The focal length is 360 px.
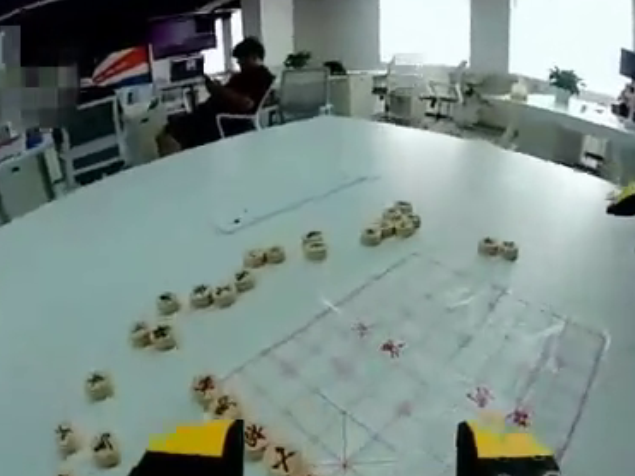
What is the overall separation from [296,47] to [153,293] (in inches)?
270.83

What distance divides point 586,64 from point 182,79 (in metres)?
4.379

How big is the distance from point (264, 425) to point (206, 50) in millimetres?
3200

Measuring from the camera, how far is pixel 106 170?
7.559 ft

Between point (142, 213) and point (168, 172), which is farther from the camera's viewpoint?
point (168, 172)

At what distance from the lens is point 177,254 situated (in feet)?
1.527

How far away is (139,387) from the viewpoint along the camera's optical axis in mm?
268

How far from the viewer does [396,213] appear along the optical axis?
0.499 meters

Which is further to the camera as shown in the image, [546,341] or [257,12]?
[257,12]

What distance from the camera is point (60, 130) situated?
1968 mm

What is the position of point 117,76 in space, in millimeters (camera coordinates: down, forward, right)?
(-2692, 4847, -3313)

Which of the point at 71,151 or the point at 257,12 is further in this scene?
the point at 257,12

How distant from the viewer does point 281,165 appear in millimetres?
774

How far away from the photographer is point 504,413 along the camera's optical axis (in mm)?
220

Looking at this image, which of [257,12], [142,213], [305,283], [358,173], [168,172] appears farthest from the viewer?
[257,12]

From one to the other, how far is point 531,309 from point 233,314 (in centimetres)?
30.4

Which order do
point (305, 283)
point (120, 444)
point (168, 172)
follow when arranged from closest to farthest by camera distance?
point (120, 444)
point (305, 283)
point (168, 172)

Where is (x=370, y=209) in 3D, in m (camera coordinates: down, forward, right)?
(-0.043, 0.541, 0.080)

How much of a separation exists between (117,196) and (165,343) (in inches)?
21.58

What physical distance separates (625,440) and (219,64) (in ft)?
22.590

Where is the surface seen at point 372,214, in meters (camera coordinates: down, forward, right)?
(-0.034, 0.526, 0.080)

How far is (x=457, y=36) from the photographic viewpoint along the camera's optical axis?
4.155 meters

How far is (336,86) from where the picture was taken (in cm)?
375.8
